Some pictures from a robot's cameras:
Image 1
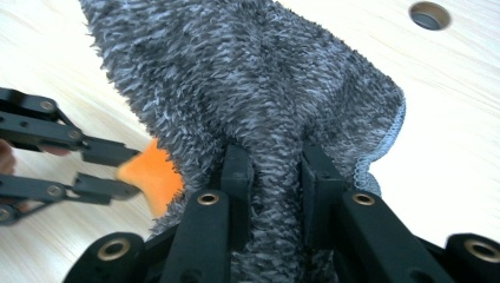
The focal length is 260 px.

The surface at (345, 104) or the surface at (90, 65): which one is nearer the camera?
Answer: The surface at (345, 104).
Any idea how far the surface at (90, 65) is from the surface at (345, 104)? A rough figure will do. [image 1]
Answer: 0.29 meters.
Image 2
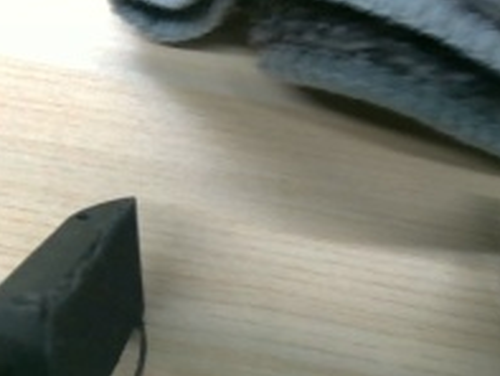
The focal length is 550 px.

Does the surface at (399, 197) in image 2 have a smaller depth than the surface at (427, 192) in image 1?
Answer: Yes.
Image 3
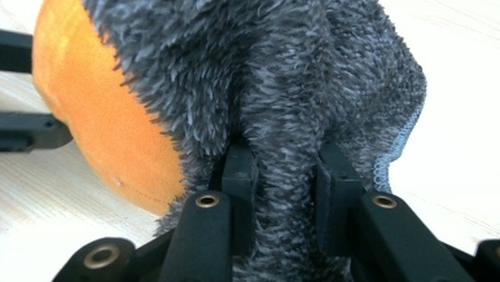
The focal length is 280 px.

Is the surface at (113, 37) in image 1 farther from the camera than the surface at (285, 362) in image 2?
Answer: No.
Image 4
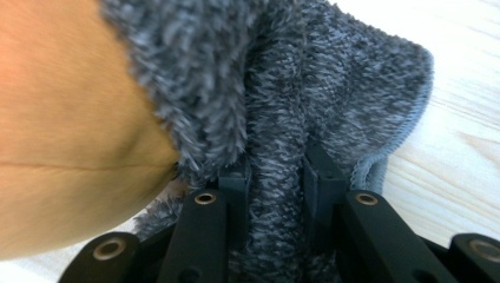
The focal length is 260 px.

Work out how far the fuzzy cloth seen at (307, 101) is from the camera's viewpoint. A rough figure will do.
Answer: 0.09 meters.
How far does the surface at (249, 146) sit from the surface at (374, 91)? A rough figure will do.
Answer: 0.05 meters.
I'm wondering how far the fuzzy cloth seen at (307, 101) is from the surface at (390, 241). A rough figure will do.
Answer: 0.06 meters.
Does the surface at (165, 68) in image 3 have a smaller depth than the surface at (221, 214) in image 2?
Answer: Yes.
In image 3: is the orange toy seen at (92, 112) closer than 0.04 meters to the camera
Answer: No.
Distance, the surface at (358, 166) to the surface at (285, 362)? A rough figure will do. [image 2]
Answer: 0.04 meters.
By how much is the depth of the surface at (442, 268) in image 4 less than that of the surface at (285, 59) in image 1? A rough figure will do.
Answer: 0.06 meters.
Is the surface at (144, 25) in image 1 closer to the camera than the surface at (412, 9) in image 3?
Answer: Yes.
